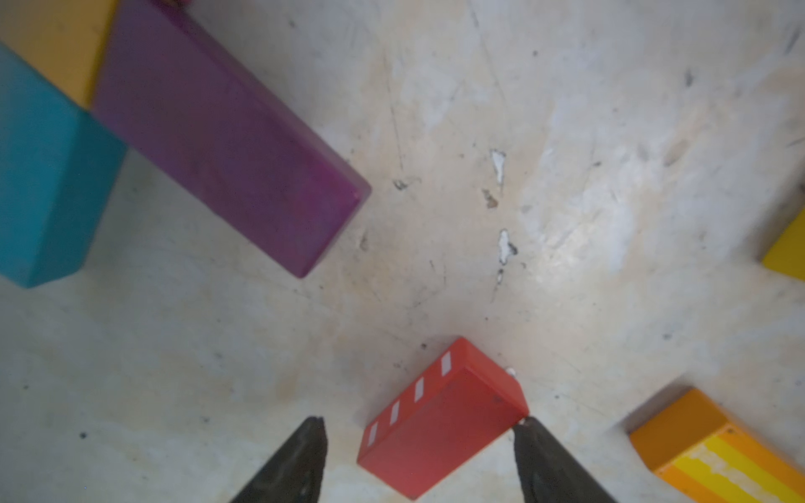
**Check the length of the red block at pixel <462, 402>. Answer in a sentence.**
It measures roughly 5.8 centimeters.

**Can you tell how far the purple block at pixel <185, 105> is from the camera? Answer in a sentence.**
It's 6.1 centimeters away.

